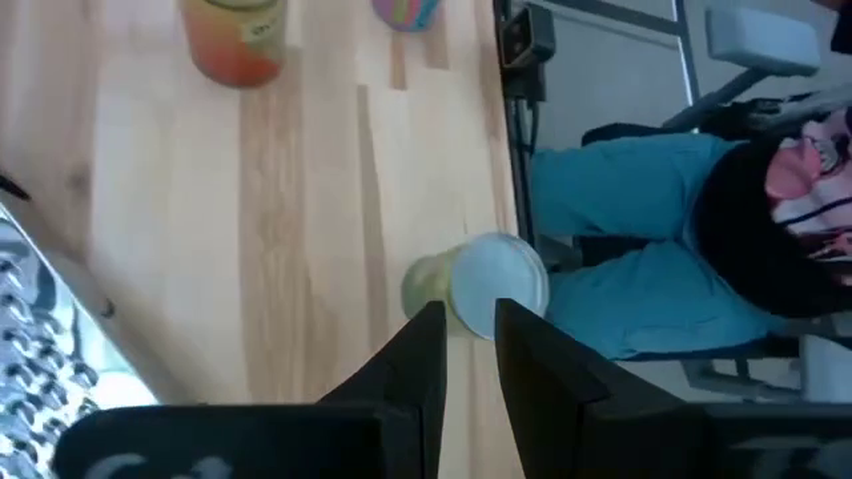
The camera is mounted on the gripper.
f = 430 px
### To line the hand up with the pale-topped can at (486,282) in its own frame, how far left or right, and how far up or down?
2.5 centimetres right / 6.1 centimetres down

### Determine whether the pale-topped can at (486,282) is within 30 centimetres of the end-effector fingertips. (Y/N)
Y

